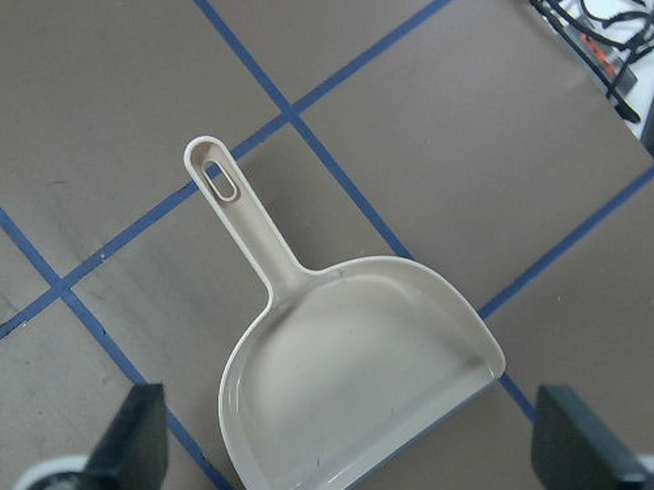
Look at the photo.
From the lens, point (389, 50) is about 0.55 m away.
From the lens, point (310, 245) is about 0.52 m away.
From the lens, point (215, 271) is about 0.50 m away.
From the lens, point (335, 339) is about 0.49 m away.
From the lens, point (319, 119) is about 0.54 m away.
